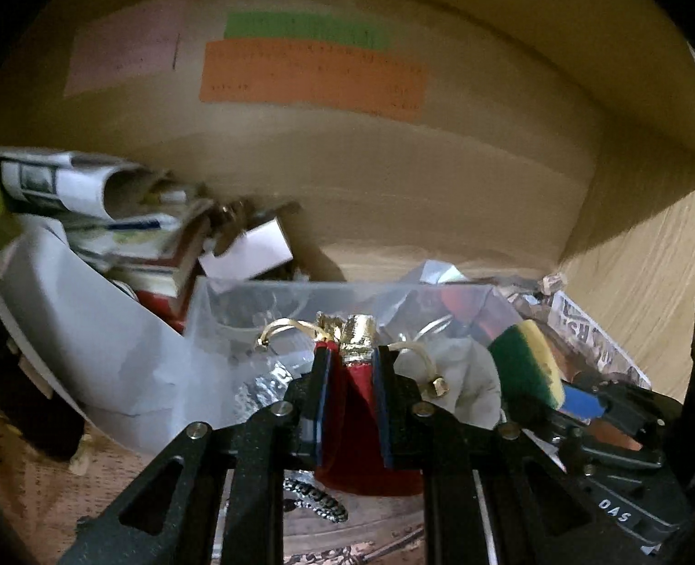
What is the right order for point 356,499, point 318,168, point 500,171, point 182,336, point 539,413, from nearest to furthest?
point 539,413 < point 356,499 < point 182,336 < point 318,168 < point 500,171

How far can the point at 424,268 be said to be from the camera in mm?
324

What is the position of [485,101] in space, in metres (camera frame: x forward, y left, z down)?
(0.222, -0.143, -0.190)

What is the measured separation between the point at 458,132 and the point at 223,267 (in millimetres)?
257

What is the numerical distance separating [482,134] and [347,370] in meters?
0.276

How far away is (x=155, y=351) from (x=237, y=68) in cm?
23.9

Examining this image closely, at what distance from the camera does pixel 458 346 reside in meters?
0.151

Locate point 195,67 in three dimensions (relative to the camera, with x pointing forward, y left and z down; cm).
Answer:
(16.3, 13.4, -18.7)

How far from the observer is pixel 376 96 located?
0.213 m

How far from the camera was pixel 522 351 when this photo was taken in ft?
0.488

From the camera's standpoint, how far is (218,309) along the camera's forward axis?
0.194 m

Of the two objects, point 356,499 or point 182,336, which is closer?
point 356,499

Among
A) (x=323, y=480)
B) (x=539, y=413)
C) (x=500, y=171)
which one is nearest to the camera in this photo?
(x=323, y=480)

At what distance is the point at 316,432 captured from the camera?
70mm

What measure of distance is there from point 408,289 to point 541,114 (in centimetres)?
27.8

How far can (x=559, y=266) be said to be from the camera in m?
0.375

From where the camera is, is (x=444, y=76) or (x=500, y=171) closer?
(x=444, y=76)

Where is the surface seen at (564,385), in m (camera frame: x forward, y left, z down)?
(0.131, -0.139, 0.066)

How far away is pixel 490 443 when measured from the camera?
65 mm

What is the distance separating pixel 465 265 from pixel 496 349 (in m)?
0.204

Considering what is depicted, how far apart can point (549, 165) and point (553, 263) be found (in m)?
0.181

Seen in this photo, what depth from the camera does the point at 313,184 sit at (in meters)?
0.256
